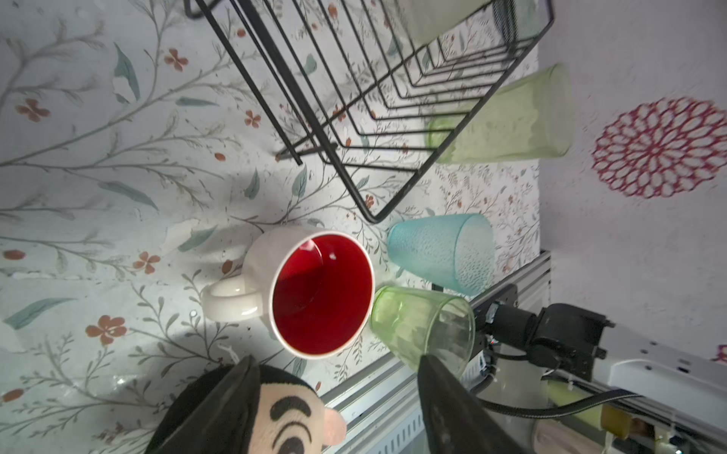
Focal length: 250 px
Question: Reading the scene left to right like a line of text, which comes first, the white mug or the teal tumbler?
Answer: the white mug

Question: If this photo were printed on thin paper and held up to a light, would the white mug look to the right or left of the teal tumbler when seen from the front?
Answer: left

